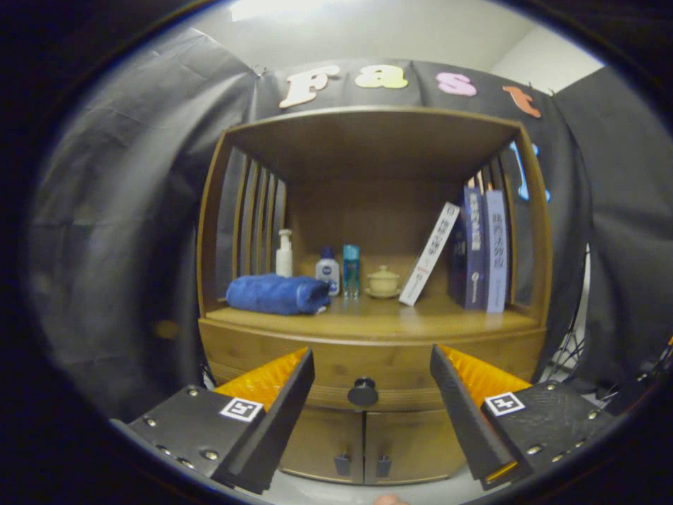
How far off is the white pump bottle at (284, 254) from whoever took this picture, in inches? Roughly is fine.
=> About 29 in.
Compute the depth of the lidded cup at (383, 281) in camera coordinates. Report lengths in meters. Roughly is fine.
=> 0.70 m.
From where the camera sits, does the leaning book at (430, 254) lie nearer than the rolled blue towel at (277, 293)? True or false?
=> false
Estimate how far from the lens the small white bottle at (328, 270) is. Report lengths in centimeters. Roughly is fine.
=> Approximately 76 cm.
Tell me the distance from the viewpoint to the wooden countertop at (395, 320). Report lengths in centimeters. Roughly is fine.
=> 44 cm, roughly.
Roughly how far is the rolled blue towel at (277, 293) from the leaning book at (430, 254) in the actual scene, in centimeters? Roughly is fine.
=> roughly 42 cm
